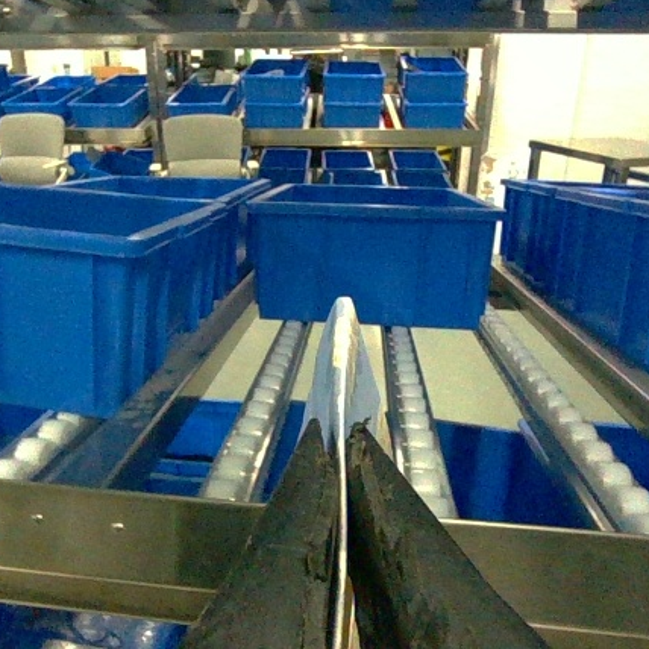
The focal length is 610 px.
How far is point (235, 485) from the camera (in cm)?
46.7
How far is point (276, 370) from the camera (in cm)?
69.3
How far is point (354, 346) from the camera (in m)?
0.114
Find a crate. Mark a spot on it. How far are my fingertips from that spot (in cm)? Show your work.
Where the fingertips would meet: pixel (337, 434), depth ≈ 10.1 cm
Crate: pixel (313, 225), depth ≈ 82.1 cm
Forward = object depth - fingertip depth = 82.1 - 10.1 = 72.0 cm
Right of the fingertips ≈ 3.1 cm
Down from the fingertips ≈ -11.9 cm
Total distance = √(forward² + right² + down²) = √(72.0² + 3.1² + (-11.9)²) = 73.0 cm
